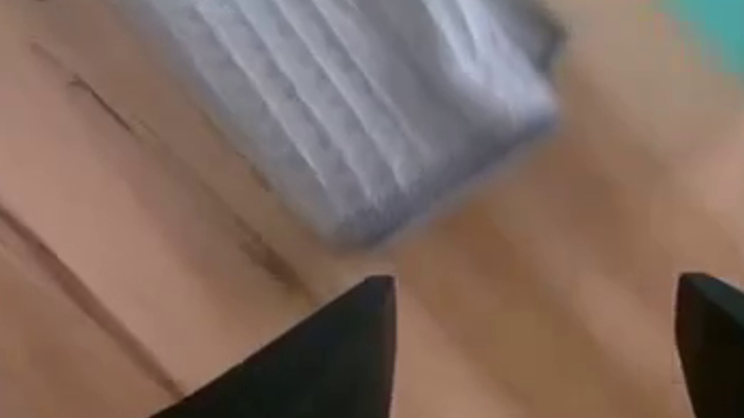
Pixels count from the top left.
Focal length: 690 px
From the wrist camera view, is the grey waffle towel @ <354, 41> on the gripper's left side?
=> Yes
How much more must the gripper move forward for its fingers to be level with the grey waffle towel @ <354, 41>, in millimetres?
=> 92 mm
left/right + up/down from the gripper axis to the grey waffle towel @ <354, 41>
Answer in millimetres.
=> Left by 44 mm and up by 26 mm
